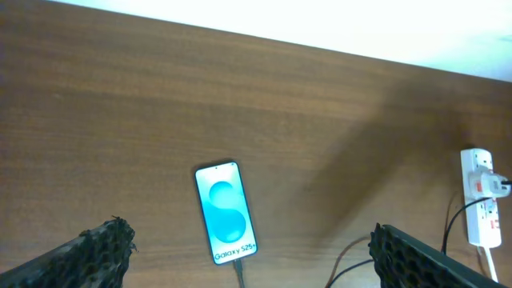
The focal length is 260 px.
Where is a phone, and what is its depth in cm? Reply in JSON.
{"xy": [230, 230], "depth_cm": 43.2}
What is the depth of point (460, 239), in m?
0.552
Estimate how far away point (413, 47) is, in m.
0.542
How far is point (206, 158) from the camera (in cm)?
45.3
